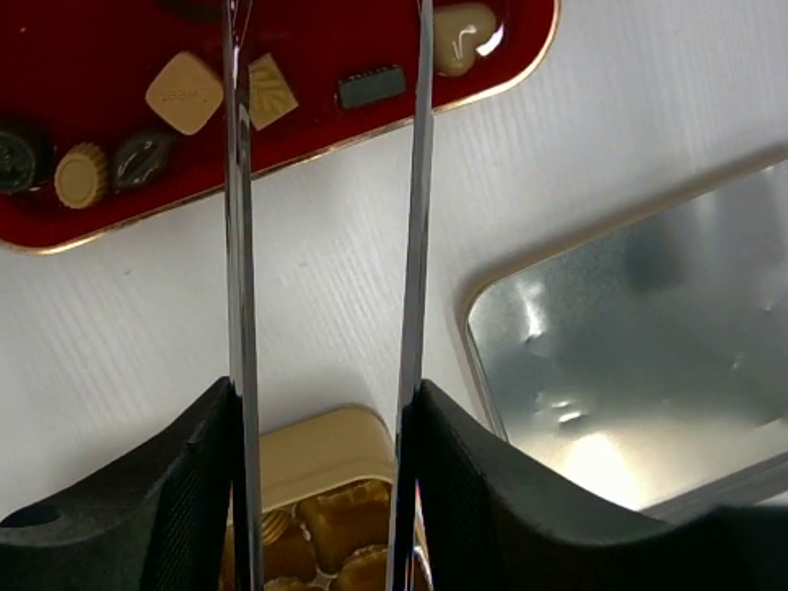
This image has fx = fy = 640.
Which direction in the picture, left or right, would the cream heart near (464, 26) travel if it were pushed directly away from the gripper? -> right
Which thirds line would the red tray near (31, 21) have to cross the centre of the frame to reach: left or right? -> right
